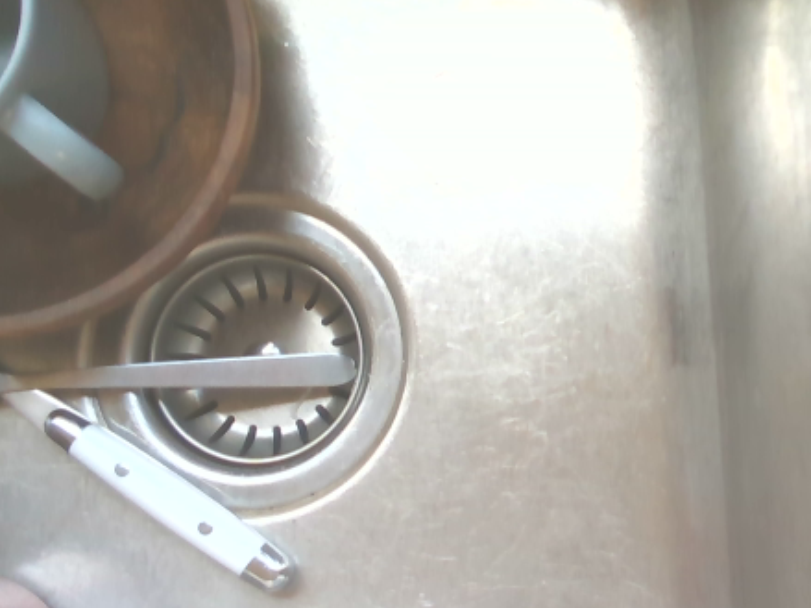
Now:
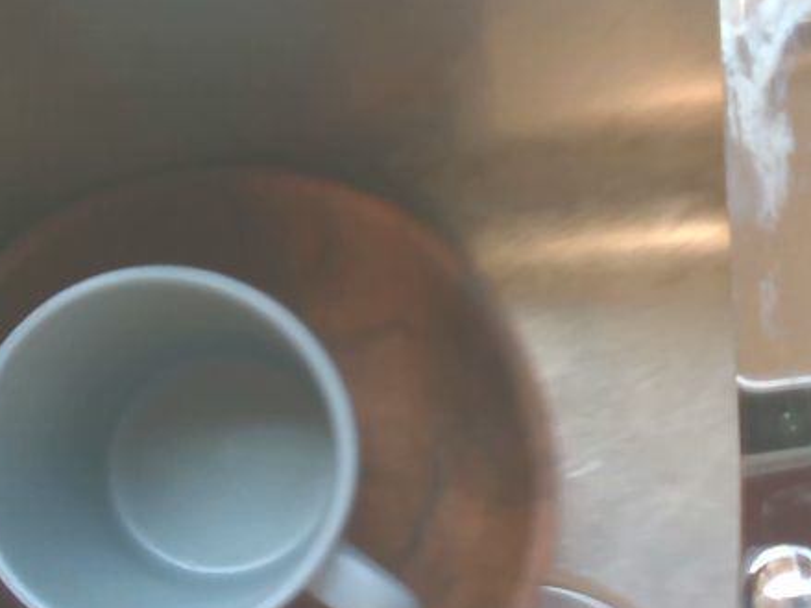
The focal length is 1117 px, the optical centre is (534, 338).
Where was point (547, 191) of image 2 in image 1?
out of view
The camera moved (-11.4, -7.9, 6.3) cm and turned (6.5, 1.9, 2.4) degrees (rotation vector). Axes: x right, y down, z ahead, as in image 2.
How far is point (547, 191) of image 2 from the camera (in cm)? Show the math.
Match in image 1: out of view, so can't triangulate
Estimated depth ≈ 38.9 cm
